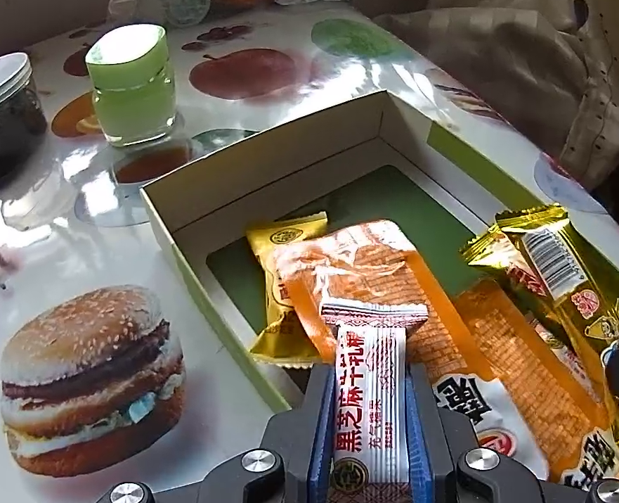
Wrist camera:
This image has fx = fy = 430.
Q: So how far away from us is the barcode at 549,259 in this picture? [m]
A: 0.153 metres
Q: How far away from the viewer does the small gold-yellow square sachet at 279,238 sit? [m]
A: 0.191 metres
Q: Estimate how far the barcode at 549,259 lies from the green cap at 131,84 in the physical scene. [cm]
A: 23.4 centimetres
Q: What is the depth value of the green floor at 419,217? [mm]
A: 218 millimetres
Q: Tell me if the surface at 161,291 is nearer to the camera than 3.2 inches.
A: No
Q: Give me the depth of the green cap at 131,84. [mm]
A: 223 millimetres
